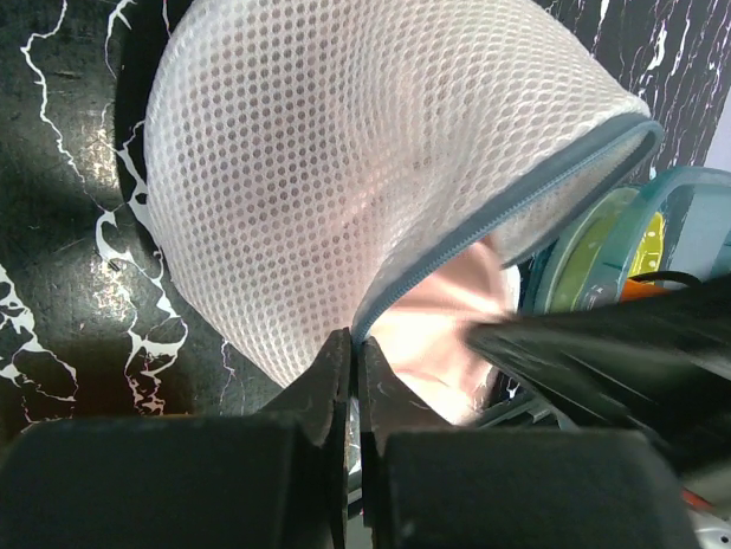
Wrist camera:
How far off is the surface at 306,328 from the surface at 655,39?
0.464m
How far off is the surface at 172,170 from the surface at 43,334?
0.085m
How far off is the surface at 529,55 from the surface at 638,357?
0.103m
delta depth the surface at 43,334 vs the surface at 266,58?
0.026m
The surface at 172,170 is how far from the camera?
0.161m
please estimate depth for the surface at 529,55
0.129m
